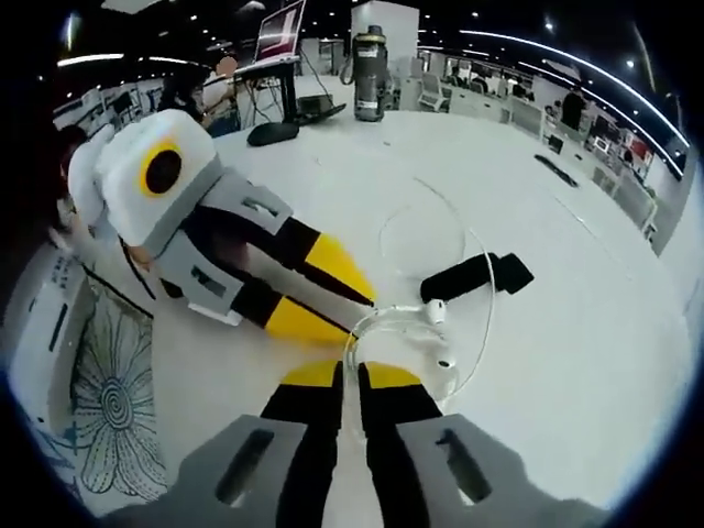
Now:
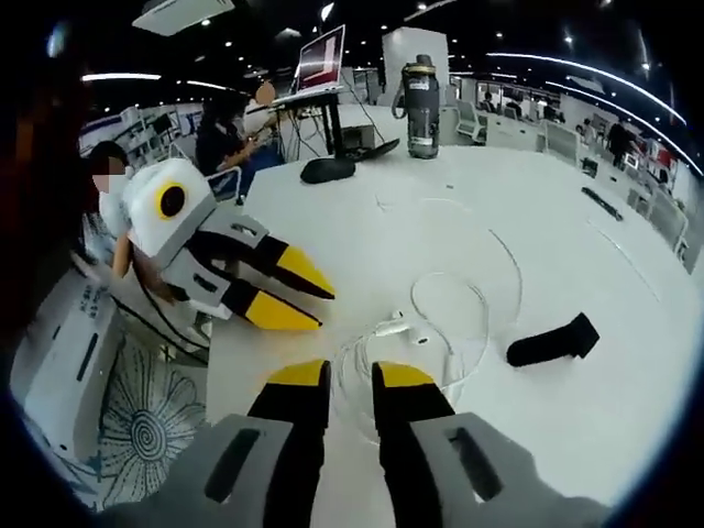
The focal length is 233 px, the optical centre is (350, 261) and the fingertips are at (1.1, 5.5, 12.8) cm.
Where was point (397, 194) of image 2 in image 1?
[336, 152]
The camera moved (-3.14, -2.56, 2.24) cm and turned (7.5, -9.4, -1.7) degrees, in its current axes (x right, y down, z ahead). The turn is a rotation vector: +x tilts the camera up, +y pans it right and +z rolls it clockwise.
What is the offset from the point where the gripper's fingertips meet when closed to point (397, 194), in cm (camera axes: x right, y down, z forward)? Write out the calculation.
Same point in image 1: (336, 152)
Lens distortion: too large to triangulate
Depth ≈ 32.4 cm
Right of the camera ≈ 6.9 cm
Down from the camera ≈ -9.8 cm
Offset = (right, down, depth) - fingertips = (6.9, -9.8, 32.4) - (1.1, 5.5, 12.8) = (5.8, -15.3, 19.6) cm
Between the fingers? no
